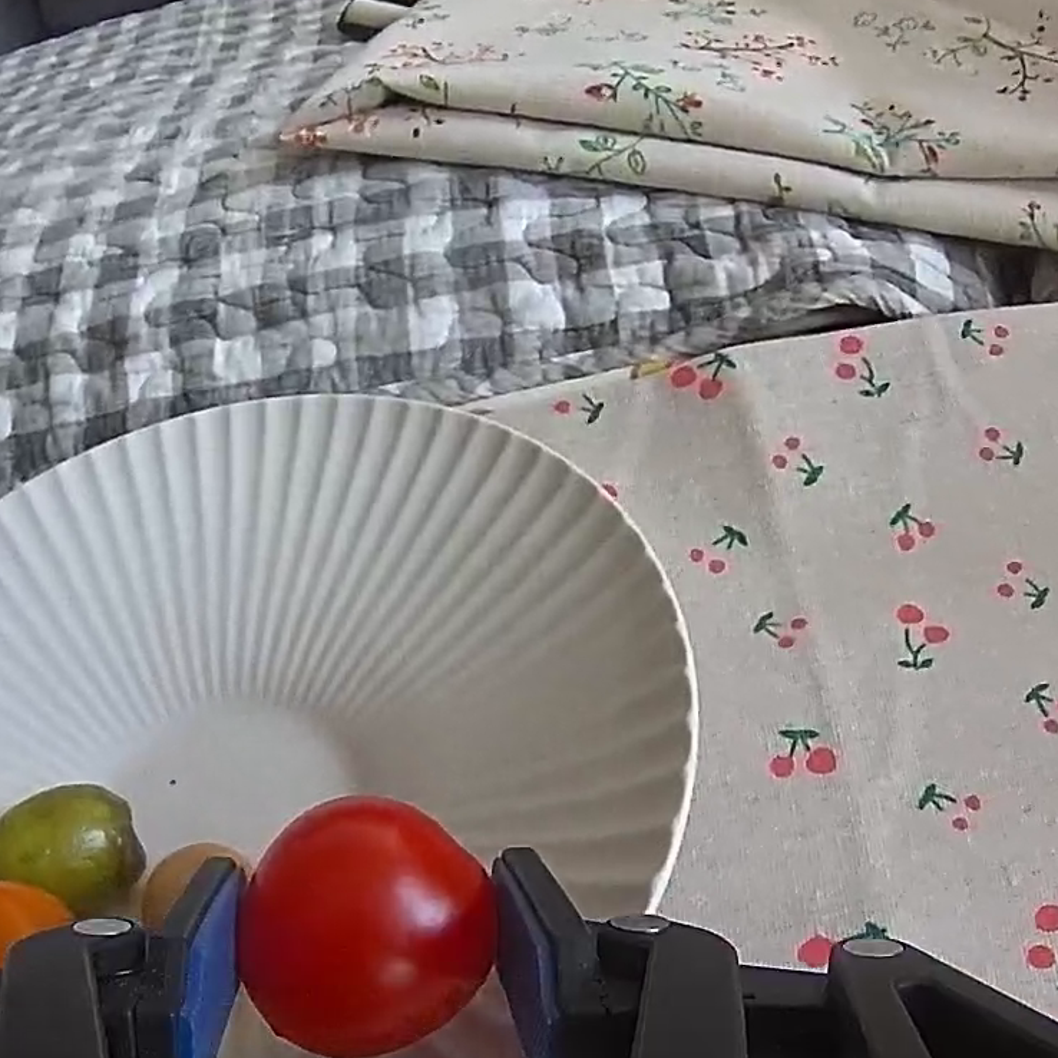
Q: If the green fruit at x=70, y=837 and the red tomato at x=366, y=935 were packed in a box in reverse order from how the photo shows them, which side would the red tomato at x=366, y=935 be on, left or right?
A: left
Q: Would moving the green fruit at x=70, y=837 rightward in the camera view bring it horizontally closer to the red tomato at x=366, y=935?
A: yes
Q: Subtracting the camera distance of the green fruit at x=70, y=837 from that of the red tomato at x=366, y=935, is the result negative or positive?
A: negative
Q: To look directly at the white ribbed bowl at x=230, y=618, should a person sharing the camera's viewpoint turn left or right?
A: left
